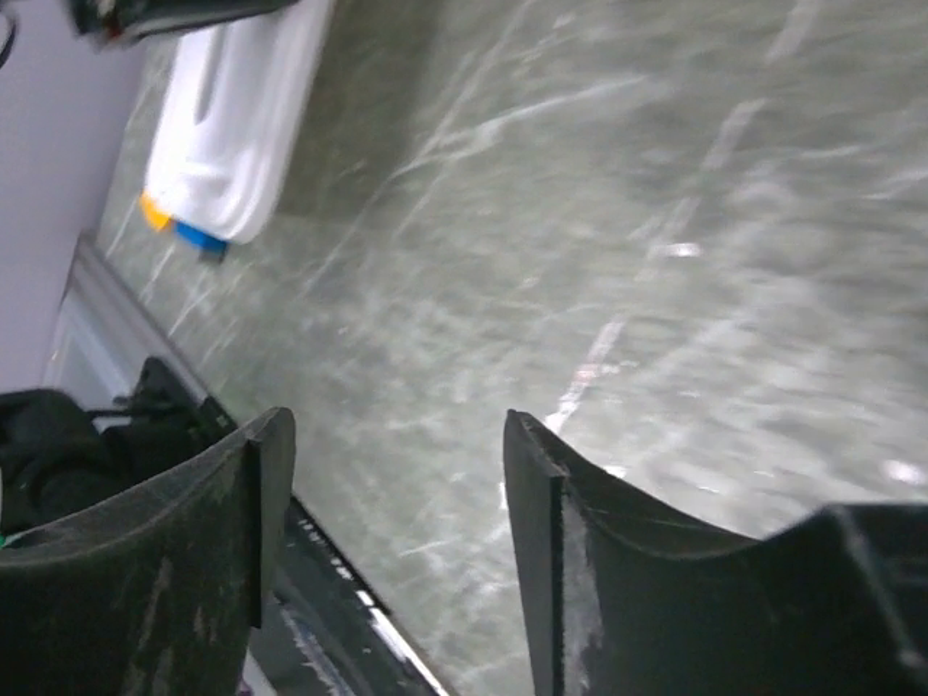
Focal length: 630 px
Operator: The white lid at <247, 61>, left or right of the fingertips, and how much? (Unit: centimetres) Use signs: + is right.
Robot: -9
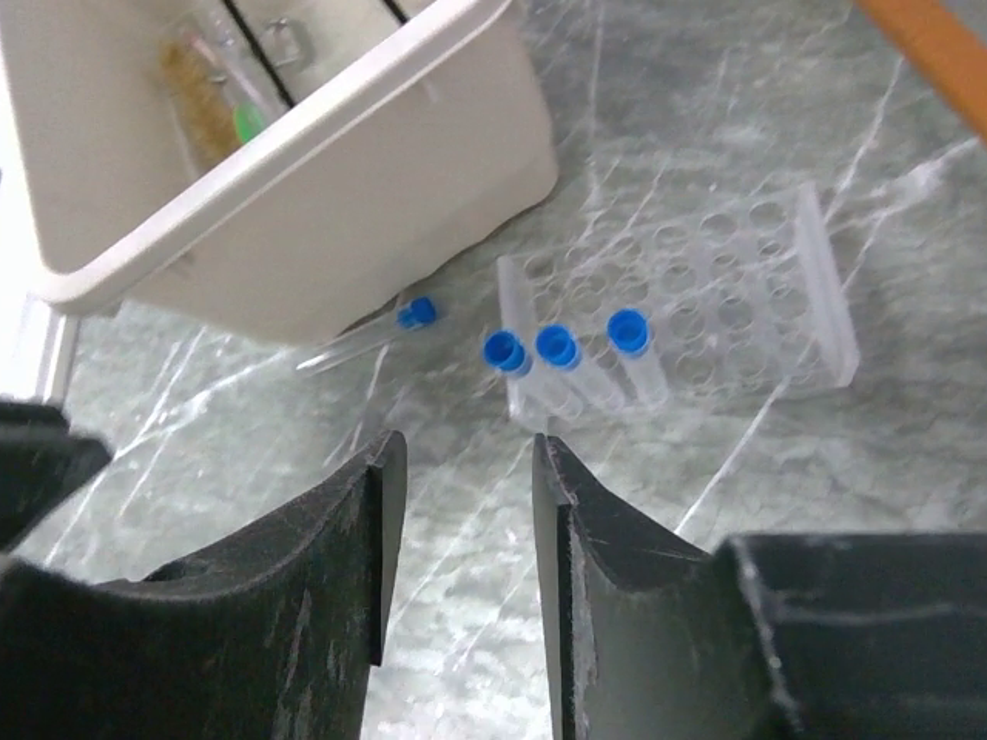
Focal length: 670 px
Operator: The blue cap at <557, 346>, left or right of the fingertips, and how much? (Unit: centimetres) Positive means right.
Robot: 3
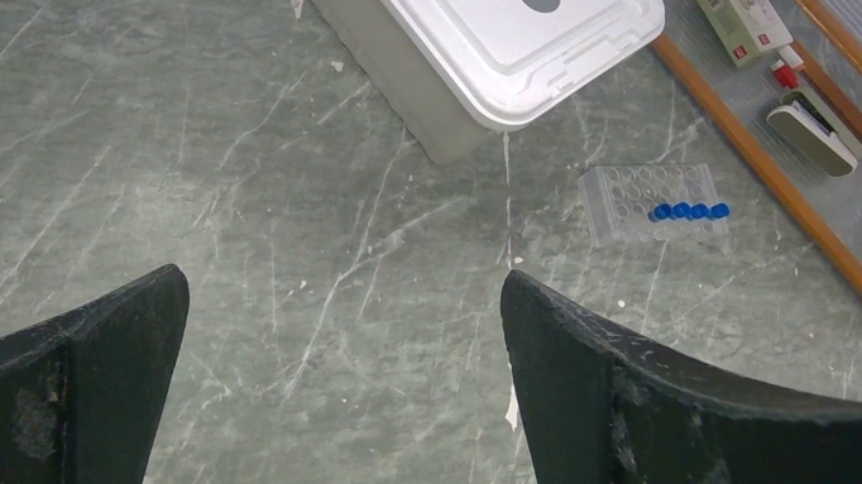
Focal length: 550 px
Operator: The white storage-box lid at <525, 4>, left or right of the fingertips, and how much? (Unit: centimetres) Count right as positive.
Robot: 13
